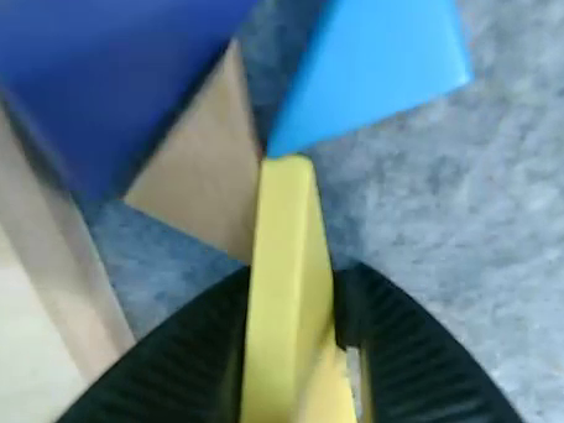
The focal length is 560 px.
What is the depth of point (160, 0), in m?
0.073
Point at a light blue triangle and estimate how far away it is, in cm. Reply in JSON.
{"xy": [387, 22], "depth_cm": 7.9}
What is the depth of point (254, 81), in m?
0.094
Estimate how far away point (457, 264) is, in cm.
11.5
